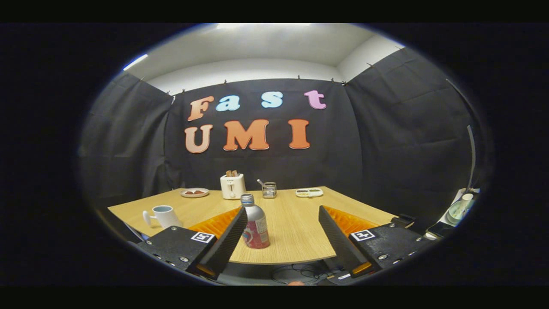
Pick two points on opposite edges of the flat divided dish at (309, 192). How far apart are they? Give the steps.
Real size ~ 16.8 cm
Edge pixels: (295, 192), (323, 192)
Apparent size = 323 - 295 = 28 px
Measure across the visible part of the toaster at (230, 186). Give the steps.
Real size ~ 13.8 cm
Edge pixels: (221, 188), (245, 185)
Apparent size = sqrt((245 - 221)**2 + (188 - 185)**2) = 24 px
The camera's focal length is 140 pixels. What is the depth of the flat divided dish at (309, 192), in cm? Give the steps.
Distance from the camera = focal length * real size / apparent size = 140 * 16.8 / 28 = 84.0 cm
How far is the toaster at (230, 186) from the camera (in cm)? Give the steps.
Distance from the camera = focal length * real size / apparent size = 140 * 13.8 / 24 = 80.5 cm
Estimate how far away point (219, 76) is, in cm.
106.0
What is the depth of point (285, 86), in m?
1.006
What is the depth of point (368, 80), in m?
0.722
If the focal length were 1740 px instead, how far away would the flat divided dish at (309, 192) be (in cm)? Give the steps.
Distance from the camera = focal length * real size / apparent size = 1740 * 16.8 / 28 = 1044.0 cm
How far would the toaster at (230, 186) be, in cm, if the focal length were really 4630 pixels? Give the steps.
Distance from the camera = focal length * real size / apparent size = 4630 * 13.8 / 24 = 2662.2 cm
